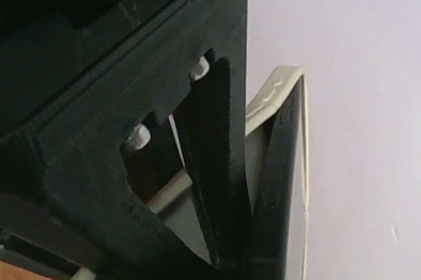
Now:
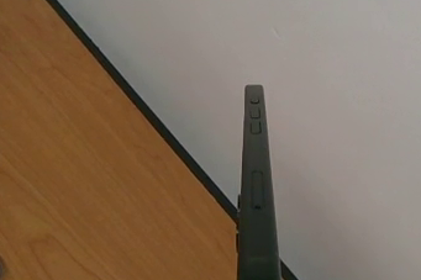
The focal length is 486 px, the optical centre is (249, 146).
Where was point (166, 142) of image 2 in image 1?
out of view
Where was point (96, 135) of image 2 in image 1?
hidden
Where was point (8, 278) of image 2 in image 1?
out of view
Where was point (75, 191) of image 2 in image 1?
out of view
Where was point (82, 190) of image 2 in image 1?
out of view
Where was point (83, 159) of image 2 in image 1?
out of view
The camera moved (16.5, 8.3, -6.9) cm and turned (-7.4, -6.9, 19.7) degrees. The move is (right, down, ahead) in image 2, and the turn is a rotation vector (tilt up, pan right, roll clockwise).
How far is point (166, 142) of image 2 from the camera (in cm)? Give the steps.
Match in image 1: out of view, so can't triangulate
Depth ≈ 61.0 cm
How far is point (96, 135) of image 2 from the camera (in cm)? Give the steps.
Match in image 1: hidden, so can't triangulate
Depth ≈ 53.5 cm
